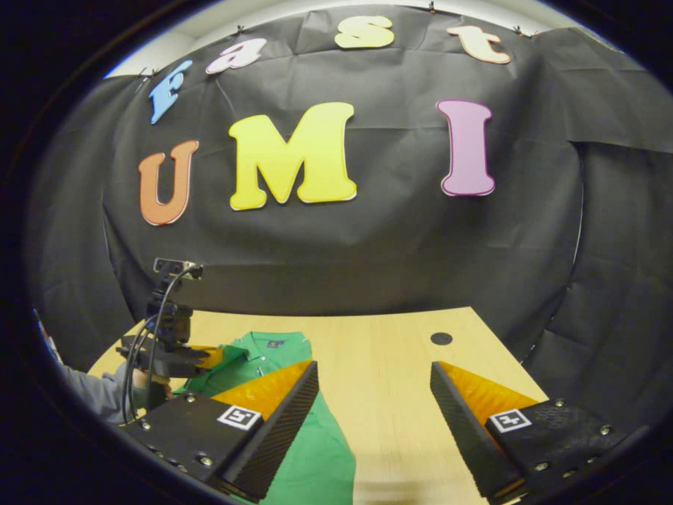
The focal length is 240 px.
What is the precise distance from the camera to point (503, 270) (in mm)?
556

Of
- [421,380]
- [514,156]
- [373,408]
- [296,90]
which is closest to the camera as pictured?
[373,408]

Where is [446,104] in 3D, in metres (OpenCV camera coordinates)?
(0.260, -0.446, 0.458)

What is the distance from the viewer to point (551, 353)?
1.757 ft

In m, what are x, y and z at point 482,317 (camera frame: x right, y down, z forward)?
(0.438, 0.226, 0.602)

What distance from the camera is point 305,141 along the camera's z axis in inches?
22.06

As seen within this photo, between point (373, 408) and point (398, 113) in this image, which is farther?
point (398, 113)

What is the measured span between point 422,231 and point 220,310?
0.681 m

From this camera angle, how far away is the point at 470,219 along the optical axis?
1.764 feet

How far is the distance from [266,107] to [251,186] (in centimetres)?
27.7

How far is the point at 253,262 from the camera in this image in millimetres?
643

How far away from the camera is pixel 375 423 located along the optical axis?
0.288 metres

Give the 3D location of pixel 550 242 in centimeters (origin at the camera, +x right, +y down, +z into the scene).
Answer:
(63.0, -4.3, 50.0)

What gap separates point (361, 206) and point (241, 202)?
1.089ft

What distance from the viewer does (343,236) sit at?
23.38 inches

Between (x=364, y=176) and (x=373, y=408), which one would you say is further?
(x=364, y=176)

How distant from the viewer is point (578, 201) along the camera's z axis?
442 millimetres

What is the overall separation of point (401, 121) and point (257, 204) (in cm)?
45.3

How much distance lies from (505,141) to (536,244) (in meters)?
0.356

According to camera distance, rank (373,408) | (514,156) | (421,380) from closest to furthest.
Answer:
1. (373,408)
2. (421,380)
3. (514,156)

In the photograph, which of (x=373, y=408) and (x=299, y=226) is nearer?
(x=373, y=408)

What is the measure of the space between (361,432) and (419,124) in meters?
0.759

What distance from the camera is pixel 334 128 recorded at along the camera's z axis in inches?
21.41
